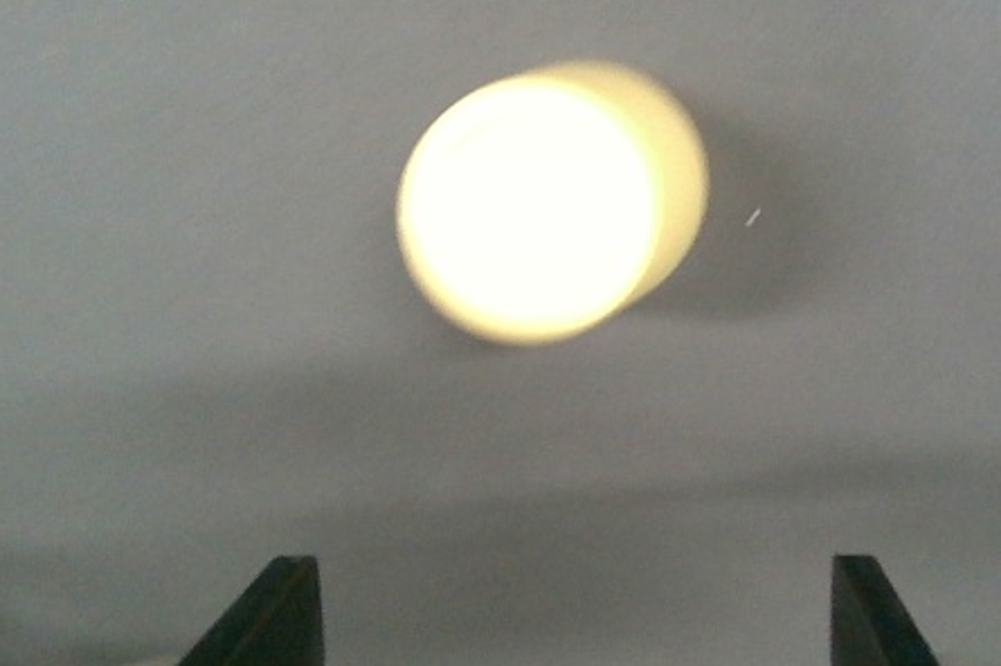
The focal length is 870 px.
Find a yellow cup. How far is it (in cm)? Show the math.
Location: (556, 187)
Opposite edges: (494, 84), (610, 315)
Size in pixels = √((610 - 494)² + (315 - 84)²) = 258 px
True size ≈ 5.6 cm
Depth = focal length · true size / size in pixels = 870 · 5.6 / 258 = 18.9 cm
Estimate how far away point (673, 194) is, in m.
0.22
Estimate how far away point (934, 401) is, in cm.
27.3
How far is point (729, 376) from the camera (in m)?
0.28
